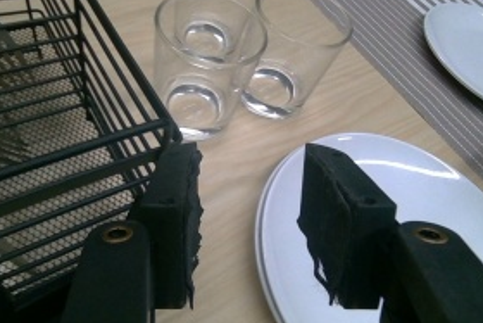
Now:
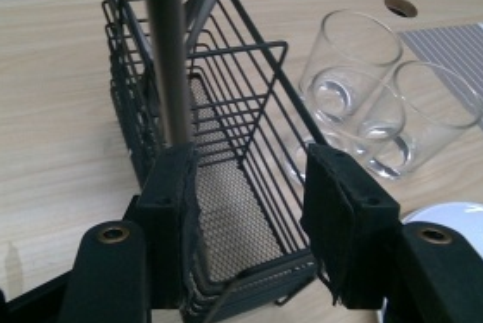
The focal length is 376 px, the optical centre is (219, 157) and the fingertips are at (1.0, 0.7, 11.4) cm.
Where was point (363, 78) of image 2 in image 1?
[233, 11]
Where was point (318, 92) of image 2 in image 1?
[188, 36]
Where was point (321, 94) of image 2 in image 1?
[194, 37]
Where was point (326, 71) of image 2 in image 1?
[195, 11]
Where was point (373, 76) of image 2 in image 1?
[237, 3]
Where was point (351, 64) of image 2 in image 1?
out of view
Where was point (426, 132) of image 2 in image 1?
[303, 59]
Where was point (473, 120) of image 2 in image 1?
[344, 38]
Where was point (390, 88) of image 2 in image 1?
[254, 13]
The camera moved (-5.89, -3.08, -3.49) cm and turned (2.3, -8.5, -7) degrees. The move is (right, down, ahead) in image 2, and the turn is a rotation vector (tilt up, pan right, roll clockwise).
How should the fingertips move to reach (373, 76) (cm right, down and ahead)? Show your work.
In image 1: (237, 3)
Lens distortion: small
With the camera's turn undone = (237, 3) rotated by (-2.3, 8.5, 7) degrees = (311, 24)
Parallax in x = 311 - 373 = -62 px
Pixels from centre = 311 - 219 = 92 px
Depth = (focal length * move right - pixels from centre * move ahead) / parallax = (376 * (-5.89) - 92 * (-3.49)) / (-62) = (-2214.64 - (-321.08)) / (-62) = -1893.56 / (-62) = 30.5 cm
Right of the camera = (x - centre x) * depth / focal length = (373 - 219) * 30.5 / 376 = 12.5 cm
Down from the camera = (y - centre y) * depth / focal length = (76 - 157) * 30.5 / 376 = -6.6 cm
From the fingertips = (right, down, depth) - fingertips = (12.5, -6.6, 30.5) - (1.0, 0.7, 11.4) = (11.5, -7.3, 19.1) cm
Would the fingertips close on that exact spot? no
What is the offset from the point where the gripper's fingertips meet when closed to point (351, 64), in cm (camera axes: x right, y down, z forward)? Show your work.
In image 1: out of view, so can't triangulate
Depth ≈ 30.5 cm
Right of the camera = (x - centre x) * depth / focal length = (351 - 219) * 30.5 / 376 = 10.7 cm
Down from the camera = (y - centre y) * depth / focal length = (64 - 157) * 30.5 / 376 = -7.5 cm
From the fingertips = (right, down, depth) - fingertips = (10.7, -7.5, 30.5) - (1.0, 0.7, 11.4) = (9.7, -8.2, 19.1) cm
Would the fingertips close on that exact spot? no
